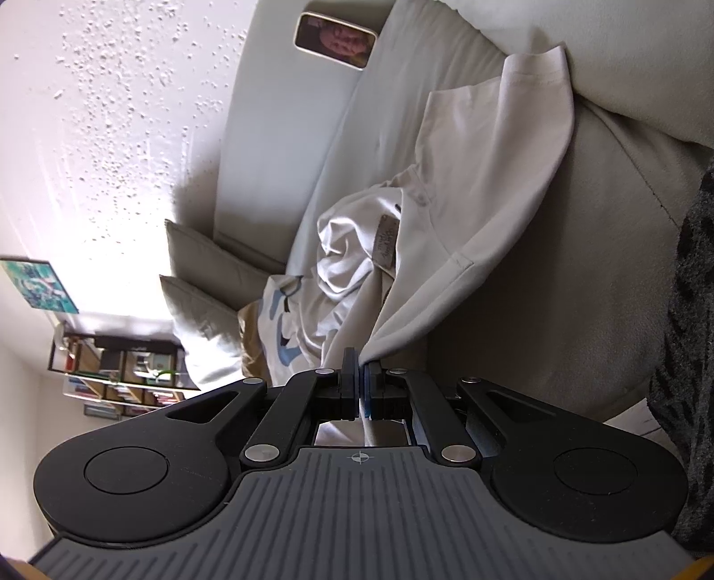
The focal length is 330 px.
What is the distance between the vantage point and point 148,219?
1.03m

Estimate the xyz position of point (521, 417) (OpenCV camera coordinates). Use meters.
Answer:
(0.040, 0.034, 0.073)

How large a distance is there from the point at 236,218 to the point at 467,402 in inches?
40.73

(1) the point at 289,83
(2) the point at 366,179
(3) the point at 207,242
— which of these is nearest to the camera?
(2) the point at 366,179

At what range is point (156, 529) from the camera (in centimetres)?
3.4

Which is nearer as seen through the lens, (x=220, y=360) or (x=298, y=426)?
(x=298, y=426)

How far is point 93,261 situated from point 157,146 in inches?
30.90

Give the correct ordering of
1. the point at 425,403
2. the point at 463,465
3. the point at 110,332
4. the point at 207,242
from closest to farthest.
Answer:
the point at 463,465 < the point at 425,403 < the point at 207,242 < the point at 110,332

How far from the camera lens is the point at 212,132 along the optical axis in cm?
79.0

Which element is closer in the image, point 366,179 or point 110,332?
point 366,179

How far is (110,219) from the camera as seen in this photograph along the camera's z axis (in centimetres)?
97.8

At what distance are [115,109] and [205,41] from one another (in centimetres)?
33.8

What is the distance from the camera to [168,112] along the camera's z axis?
70.3 cm

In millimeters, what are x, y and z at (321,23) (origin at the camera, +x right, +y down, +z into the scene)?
(-81, -491, 477)

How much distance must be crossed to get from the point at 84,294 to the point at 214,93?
4.642 ft

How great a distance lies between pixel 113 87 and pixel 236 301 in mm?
832

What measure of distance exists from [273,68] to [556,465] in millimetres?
743

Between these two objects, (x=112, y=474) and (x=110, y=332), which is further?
(x=110, y=332)

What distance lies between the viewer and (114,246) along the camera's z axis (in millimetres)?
1107

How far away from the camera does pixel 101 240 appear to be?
1.05 meters

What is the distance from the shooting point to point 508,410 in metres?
0.08

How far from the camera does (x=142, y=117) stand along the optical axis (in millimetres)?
687

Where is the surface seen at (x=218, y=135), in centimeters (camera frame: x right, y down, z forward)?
(-41.1, -42.2, 80.2)
